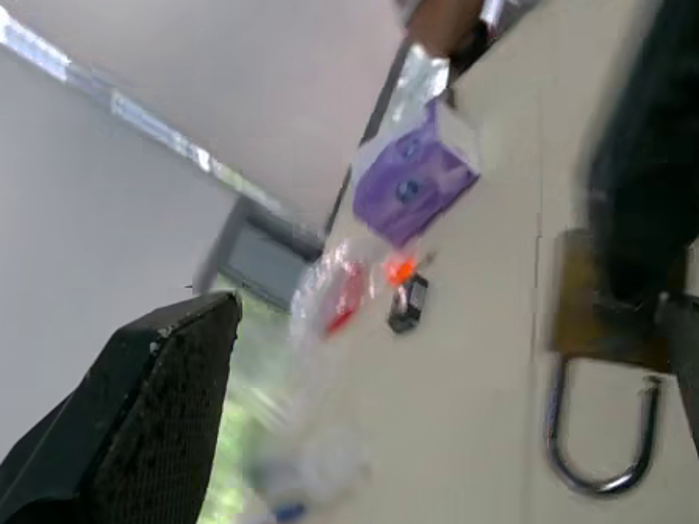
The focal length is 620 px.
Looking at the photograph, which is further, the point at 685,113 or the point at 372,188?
the point at 372,188

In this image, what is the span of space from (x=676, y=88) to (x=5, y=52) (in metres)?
0.989

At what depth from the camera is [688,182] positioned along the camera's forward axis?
96 millimetres

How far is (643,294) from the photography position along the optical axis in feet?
0.315

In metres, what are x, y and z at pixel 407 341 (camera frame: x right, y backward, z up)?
(0.046, -0.485, -0.063)

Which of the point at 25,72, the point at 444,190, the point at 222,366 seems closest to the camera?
the point at 222,366

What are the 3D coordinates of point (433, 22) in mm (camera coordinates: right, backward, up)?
(121, -871, 342)

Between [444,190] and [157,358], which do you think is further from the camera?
[444,190]

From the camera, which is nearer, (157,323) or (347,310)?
(157,323)

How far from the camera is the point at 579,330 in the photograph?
0.114m

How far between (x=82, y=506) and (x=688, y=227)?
9.0 cm

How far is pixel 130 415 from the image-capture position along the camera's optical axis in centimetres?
6.6

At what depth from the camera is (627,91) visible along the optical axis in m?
0.099

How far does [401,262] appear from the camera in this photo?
576mm

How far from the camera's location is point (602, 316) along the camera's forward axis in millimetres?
111

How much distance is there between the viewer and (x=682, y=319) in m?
0.089

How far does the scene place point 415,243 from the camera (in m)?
0.574

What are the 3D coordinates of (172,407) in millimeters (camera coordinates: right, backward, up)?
(-21, -74, -17)

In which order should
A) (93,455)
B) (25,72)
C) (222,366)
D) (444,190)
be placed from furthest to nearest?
1. (25,72)
2. (444,190)
3. (222,366)
4. (93,455)

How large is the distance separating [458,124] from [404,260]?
0.441 ft

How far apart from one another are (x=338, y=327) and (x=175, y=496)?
1.797 feet

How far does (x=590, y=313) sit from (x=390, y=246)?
50.6cm
